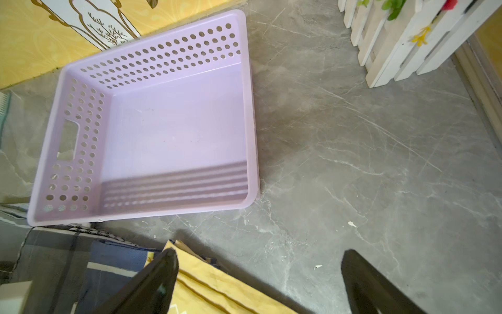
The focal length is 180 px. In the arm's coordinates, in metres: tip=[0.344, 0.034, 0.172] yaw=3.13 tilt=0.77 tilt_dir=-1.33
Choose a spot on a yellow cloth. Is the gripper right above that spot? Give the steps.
Yellow cloth: pixel (208, 291)
Going straight down, the gripper lands at: (282, 229)
Gap right in the picture ≈ -0.100 m
Gap up in the picture ≈ -0.075 m
Picture right, in the arm's axes = (cos(yaw), sin(yaw)) = (cos(3.13), sin(3.13)) = (-1.000, 0.012)
Picture up, in the arm's axes = (-sin(yaw), cos(yaw)) = (-0.012, -1.000)
Move = gap right × picture right + gap up × picture up = -0.100 × (-1.000, 0.012) + (-0.075) × (-0.012, -1.000) = (0.101, 0.074) m
Goal = tip + move = (0.344, 0.034) + (0.101, 0.074) = (0.445, 0.108) m
Distance to move = √(0.101² + 0.074²) = 0.125 m
Lined up (within 0.02 m)? 0.125 ≥ 0.02, so no
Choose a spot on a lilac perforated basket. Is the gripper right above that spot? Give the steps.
Lilac perforated basket: pixel (155, 100)
Going straight down, the gripper lands at: (282, 229)
Gap right in the picture ≈ -0.246 m
Gap up in the picture ≈ 0.219 m
Picture right, in the arm's axes = (cos(yaw), sin(yaw)) = (cos(3.13), sin(3.13)) = (-1.000, 0.012)
Picture up, in the arm's axes = (-sin(yaw), cos(yaw)) = (-0.012, -1.000)
Move = gap right × picture right + gap up × picture up = -0.246 × (-1.000, 0.012) + 0.219 × (-0.012, -1.000) = (0.243, -0.222) m
Goal = tip + move = (0.344, 0.034) + (0.243, -0.222) = (0.587, -0.188) m
Distance to move = √(0.243² + (-0.222)²) = 0.329 m
Lined up (within 0.02 m)? 0.329 ≥ 0.02, so no
